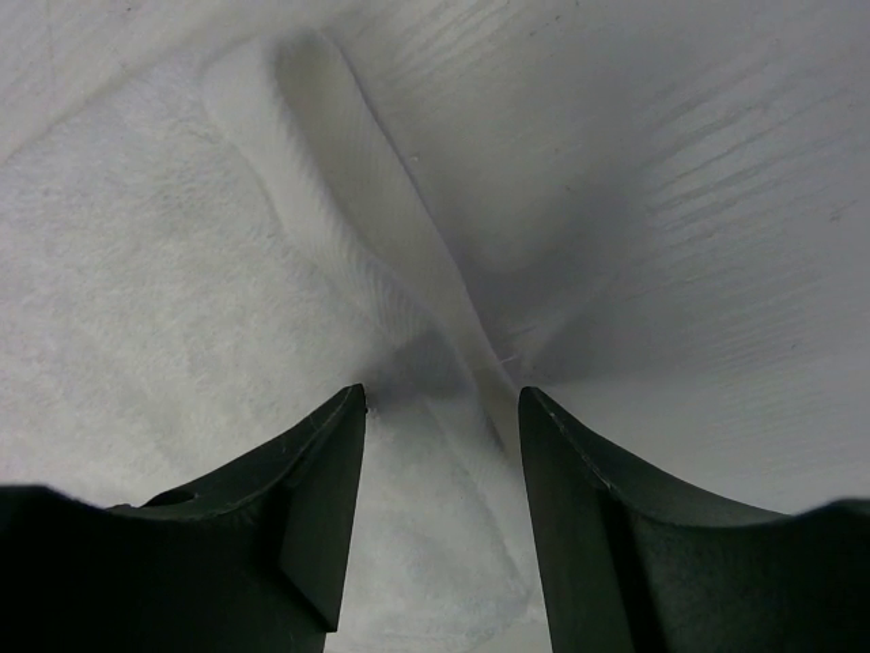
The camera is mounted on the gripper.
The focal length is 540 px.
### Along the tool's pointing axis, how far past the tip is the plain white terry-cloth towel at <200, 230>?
1.5 in

